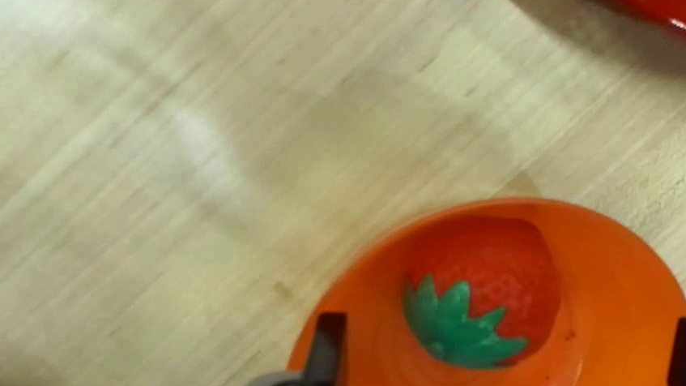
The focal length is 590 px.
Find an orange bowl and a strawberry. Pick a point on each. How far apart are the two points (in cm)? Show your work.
Orange bowl: pixel (628, 384), depth ≈ 20.0 cm
Strawberry: pixel (503, 274), depth ≈ 17.7 cm
Difference across the image ≈ 5.9 cm
Depth difference = 20.0 − 17.7 = 2.3 cm
Straight-line distance = √(difference across the image² + depth difference²) = √(5.9² + 2.3²) = 6.3 cm
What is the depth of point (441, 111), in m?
0.183
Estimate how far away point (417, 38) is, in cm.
17.5
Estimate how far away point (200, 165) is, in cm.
17.6
